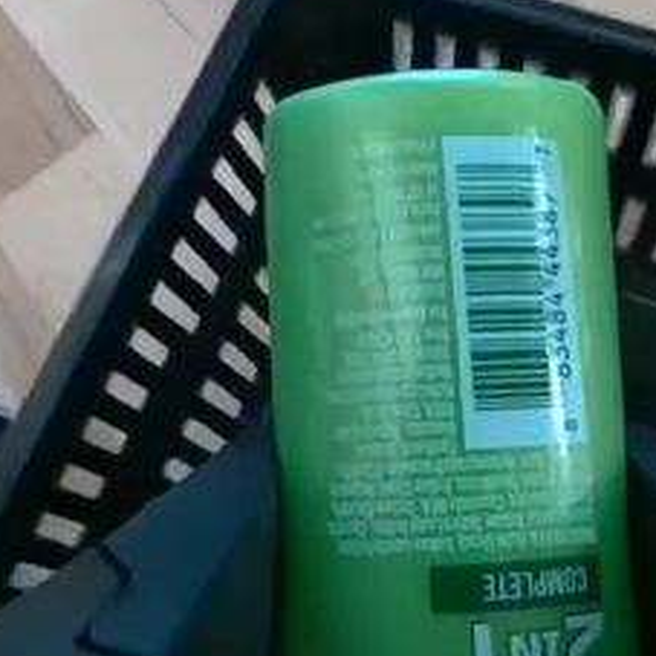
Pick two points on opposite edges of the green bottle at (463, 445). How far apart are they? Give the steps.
True span ≈ 3.4 cm
Edge pixels: (278, 449), (622, 442)
Span in pixels = sqrt((622 - 278)^2 + (449 - 442)^2) = 344 px
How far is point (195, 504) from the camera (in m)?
0.08
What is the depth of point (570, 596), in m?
0.09
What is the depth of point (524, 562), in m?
0.09
